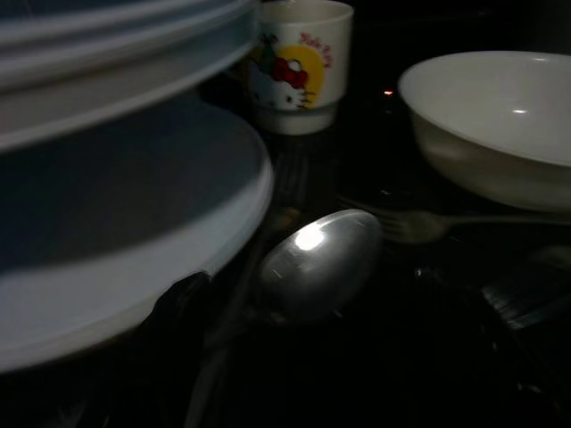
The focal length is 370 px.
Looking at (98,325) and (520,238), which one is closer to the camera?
(98,325)

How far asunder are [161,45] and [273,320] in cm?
11.4

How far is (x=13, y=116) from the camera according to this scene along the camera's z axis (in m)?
0.087

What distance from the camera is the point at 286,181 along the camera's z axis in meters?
0.231

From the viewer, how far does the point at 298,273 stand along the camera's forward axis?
0.545 feet

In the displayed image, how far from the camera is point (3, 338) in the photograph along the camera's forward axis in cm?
13.7

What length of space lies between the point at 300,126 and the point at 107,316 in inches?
7.22

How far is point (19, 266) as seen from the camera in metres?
0.160

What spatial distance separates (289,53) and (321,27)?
0.025m

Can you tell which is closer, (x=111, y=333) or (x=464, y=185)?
(x=111, y=333)

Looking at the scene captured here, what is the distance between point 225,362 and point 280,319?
2.9 centimetres

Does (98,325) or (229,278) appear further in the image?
(229,278)

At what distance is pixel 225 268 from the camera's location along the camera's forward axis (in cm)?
18.0

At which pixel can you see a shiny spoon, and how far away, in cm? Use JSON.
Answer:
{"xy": [316, 263], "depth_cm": 16.7}

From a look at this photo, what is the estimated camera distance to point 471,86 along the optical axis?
269 mm

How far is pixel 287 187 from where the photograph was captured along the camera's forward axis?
8.91 inches

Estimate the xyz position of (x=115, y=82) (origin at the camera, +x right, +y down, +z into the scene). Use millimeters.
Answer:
(-48, -36, 100)

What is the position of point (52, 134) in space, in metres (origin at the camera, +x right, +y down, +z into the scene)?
(-0.062, -0.021, 0.094)
